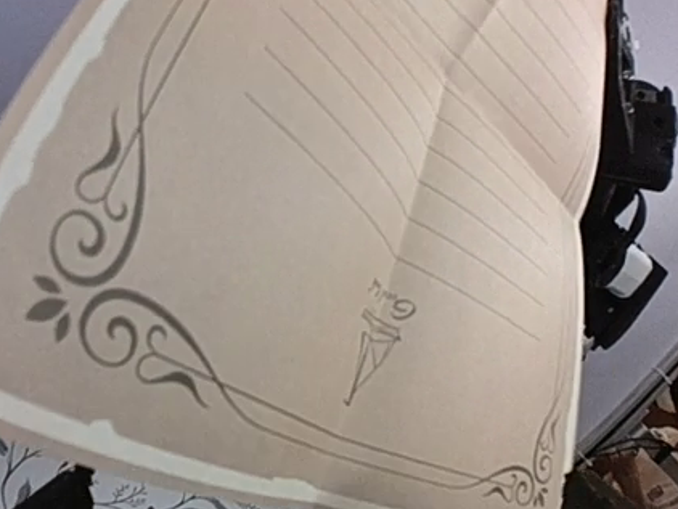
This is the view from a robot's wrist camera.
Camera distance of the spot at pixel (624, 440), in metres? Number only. 0.775
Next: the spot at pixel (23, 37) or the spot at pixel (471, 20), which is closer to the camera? spot at pixel (471, 20)
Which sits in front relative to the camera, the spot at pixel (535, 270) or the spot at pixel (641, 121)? spot at pixel (535, 270)
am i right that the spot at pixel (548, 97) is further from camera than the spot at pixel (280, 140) Yes.
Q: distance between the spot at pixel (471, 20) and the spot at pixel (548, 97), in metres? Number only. 0.043
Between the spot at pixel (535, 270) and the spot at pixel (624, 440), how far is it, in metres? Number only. 0.783
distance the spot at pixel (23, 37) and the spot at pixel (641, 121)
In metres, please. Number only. 0.771
